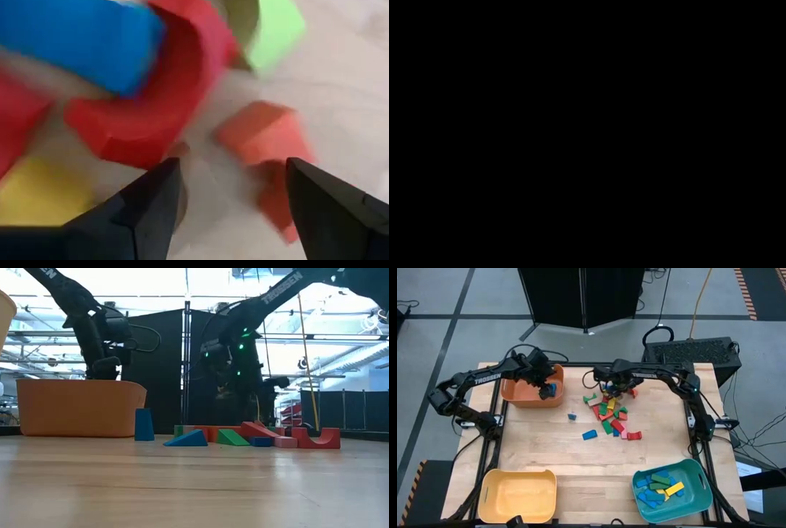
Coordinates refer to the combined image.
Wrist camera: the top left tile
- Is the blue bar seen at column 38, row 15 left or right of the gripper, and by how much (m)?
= left: 0.061
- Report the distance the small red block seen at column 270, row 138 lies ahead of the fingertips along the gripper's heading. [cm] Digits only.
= 1.1
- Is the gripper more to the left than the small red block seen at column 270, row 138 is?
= yes
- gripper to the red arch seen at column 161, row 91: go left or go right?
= left
